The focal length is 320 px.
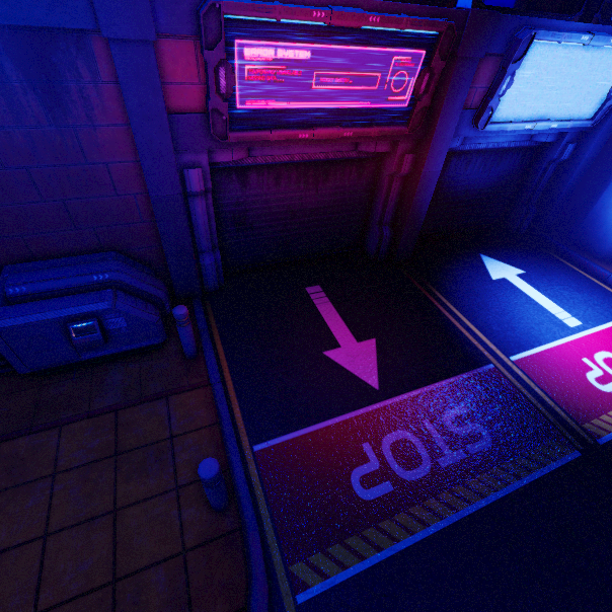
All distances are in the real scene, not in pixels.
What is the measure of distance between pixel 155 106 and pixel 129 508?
5.17 meters

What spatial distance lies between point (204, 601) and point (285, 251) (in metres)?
6.43

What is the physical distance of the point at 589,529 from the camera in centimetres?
419

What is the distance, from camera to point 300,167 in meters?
6.73

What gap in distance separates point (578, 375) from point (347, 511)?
5.20 m

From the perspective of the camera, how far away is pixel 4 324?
4222mm

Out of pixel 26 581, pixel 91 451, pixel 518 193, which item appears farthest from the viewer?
pixel 518 193

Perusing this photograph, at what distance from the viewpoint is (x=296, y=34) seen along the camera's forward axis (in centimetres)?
433

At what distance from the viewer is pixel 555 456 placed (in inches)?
193

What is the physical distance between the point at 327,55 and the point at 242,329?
182 inches

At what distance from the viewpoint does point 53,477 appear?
402 cm

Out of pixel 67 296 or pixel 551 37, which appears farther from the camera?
pixel 551 37

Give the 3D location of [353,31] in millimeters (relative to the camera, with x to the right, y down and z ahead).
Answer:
(648, -3765, 4539)

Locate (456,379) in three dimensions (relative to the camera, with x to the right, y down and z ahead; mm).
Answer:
(2721, 1335, 5847)

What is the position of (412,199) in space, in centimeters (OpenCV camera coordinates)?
(238, -237, 728)

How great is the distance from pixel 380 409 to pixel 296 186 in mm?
4782

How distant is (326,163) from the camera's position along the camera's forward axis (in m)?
6.89

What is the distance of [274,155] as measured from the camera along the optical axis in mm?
6248

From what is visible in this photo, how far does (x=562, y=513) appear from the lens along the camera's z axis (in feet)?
14.2

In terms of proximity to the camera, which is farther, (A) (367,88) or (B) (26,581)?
(A) (367,88)

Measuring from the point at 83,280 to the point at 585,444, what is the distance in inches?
318

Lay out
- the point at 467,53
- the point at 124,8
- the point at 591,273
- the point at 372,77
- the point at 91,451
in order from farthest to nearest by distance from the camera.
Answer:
the point at 591,273 → the point at 467,53 → the point at 372,77 → the point at 91,451 → the point at 124,8
